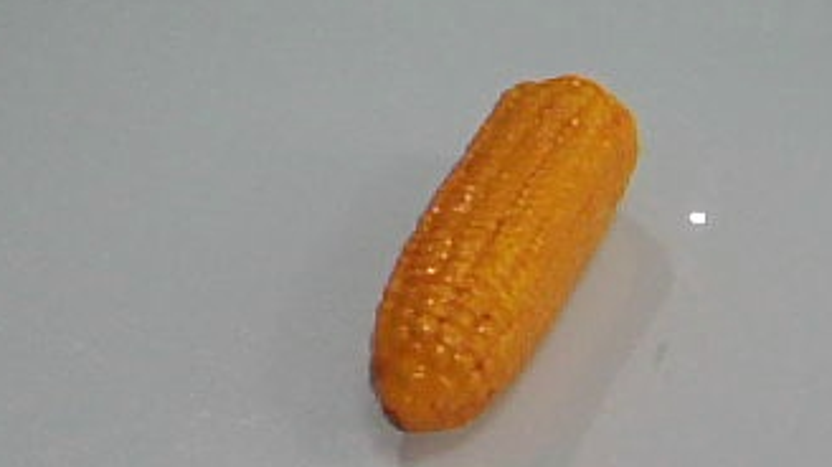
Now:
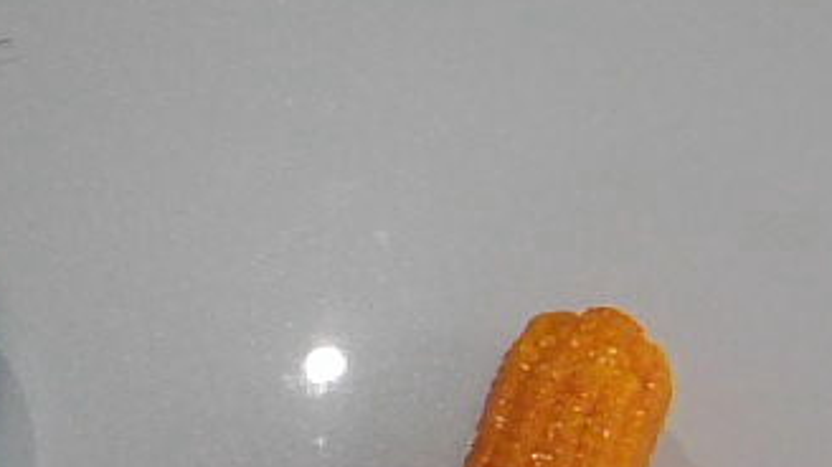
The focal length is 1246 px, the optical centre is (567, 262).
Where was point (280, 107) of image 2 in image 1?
[305, 27]
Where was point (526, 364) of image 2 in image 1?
[511, 100]
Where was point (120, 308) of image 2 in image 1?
[151, 133]
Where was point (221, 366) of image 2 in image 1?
[237, 168]
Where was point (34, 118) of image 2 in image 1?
[90, 26]
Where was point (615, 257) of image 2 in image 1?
hidden
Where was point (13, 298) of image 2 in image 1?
[57, 124]
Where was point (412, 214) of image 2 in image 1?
[414, 88]
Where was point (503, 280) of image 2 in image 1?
hidden
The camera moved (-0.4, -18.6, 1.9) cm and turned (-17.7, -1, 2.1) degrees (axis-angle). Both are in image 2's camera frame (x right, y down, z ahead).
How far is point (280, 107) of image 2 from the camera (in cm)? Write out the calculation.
Same point in image 1: (305, 27)
Lens distortion: small
Without the rotation = (305, 27) rotated by (17.7, 1, -2.1) degrees = (282, -398)
Parallax in y = -398 - 107 = -505 px
Pixels from centre = -398 - 262 = -660 px
Depth = (focal length * move down - pixels from centre * move ahead) / parallax = (1246 * (-18.6) - (-660) * 1.9) / (-505) = (-23175.6 - (-1254)) / (-505) = -21921.6 / (-505) = 43.4 cm
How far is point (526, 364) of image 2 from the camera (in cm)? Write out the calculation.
Same point in image 1: (511, 100)
Lens distortion: small
Without the rotation = (511, 100) rotated by (17.7, 1, -2.1) degrees = (515, -319)
Parallax in y = -319 - 364 = -683 px
Pixels from centre = -319 - 262 = -581 px
Depth = (focal length * move down - pixels from centre * move ahead) / parallax = (1246 * (-18.6) - (-581) * 1.9) / (-683) = (-23175.6 - (-1103.9)) / (-683) = -22071.7 / (-683) = 32.3 cm
